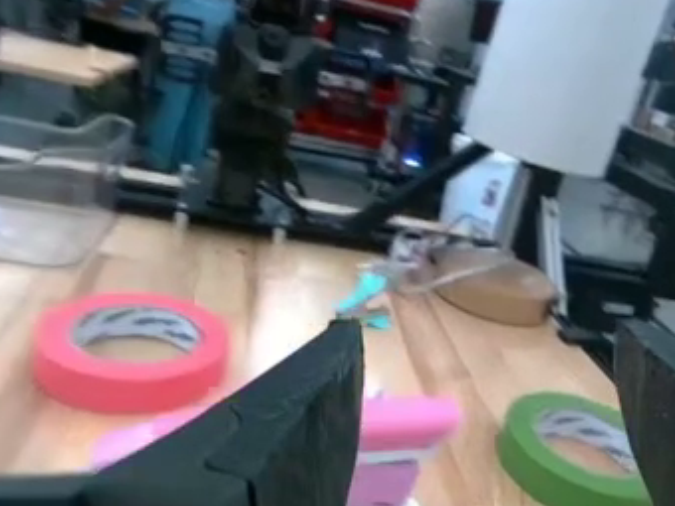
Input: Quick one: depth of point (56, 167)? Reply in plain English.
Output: Approximately 0.571 metres.
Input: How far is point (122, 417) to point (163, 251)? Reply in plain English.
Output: Looks like 0.274 metres.
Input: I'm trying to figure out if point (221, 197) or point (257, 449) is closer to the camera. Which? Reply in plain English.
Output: Point (257, 449), it seems.
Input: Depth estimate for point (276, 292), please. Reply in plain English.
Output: Somewhere near 0.619 metres.
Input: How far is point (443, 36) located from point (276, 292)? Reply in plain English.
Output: Just about 3.709 metres.
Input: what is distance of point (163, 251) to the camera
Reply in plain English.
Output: The camera is 0.660 metres from point (163, 251).
